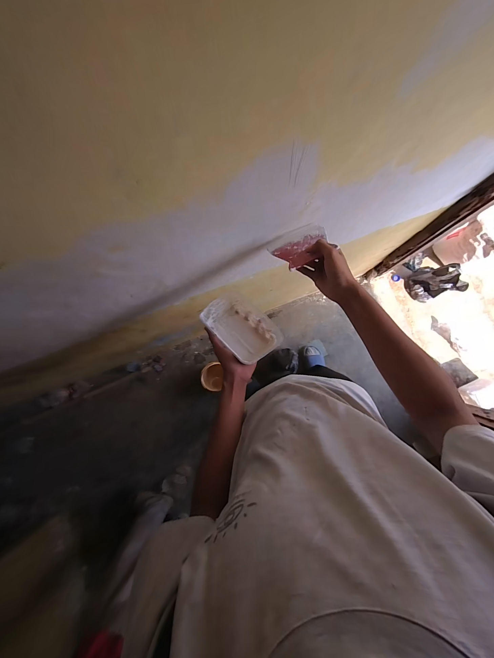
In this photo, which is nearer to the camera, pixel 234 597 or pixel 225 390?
pixel 234 597

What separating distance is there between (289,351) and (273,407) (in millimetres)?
977

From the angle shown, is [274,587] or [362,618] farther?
[274,587]

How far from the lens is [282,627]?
15.4 cm

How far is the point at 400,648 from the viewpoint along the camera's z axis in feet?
0.43

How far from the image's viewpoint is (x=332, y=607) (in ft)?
0.51

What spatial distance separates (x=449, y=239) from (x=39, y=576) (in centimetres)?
282.7

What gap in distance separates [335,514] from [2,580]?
5.990 feet

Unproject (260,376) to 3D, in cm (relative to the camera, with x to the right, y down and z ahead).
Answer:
(7.8, 27.4, 142.8)

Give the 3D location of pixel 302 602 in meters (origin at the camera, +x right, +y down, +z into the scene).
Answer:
(0.036, 0.177, 0.162)

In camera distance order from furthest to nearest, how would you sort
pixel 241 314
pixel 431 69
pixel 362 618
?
pixel 241 314 → pixel 431 69 → pixel 362 618

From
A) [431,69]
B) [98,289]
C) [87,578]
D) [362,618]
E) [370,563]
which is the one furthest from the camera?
[87,578]

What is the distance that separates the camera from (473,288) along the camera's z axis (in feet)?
4.86

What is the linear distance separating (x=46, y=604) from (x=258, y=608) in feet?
6.39

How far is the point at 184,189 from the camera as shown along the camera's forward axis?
1.092 ft

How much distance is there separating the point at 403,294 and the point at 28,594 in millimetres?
2557

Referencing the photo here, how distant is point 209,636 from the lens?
0.567 feet

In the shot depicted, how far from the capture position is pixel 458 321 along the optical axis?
58.29 inches

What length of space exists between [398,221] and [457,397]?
59.6cm

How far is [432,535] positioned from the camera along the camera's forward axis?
0.608ft

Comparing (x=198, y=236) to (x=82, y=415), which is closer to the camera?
(x=198, y=236)

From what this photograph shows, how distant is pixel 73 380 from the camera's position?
152.4 centimetres

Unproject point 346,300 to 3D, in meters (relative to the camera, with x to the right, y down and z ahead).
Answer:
(0.186, -0.053, 0.466)
